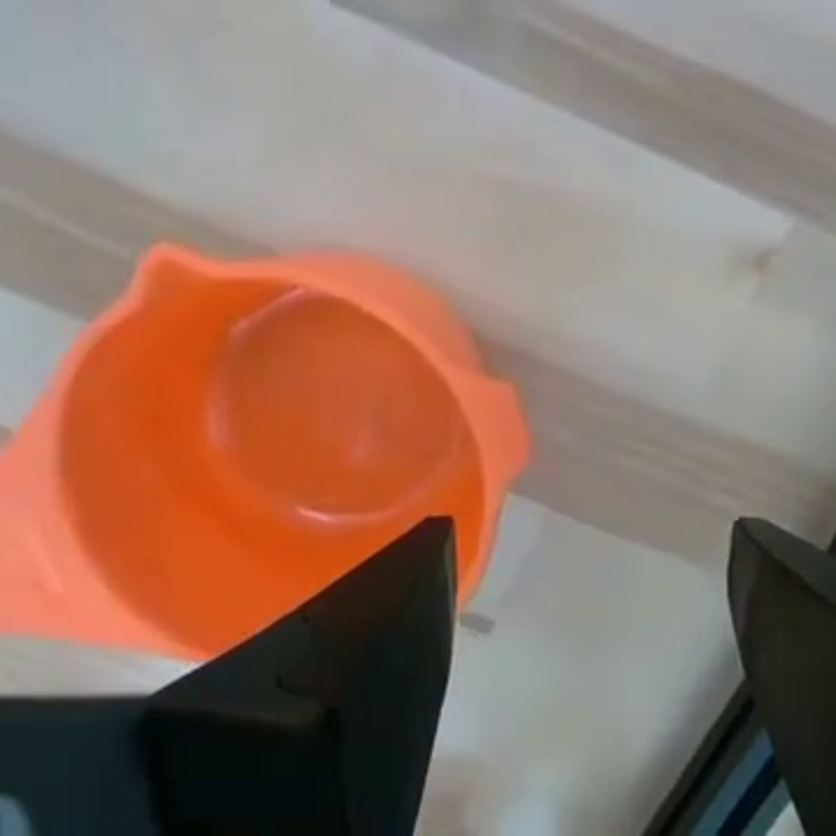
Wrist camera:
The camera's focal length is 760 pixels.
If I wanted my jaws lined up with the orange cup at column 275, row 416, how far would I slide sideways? Left: 6.9 centimeters.
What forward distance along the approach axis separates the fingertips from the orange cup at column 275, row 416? 7.0 centimeters.
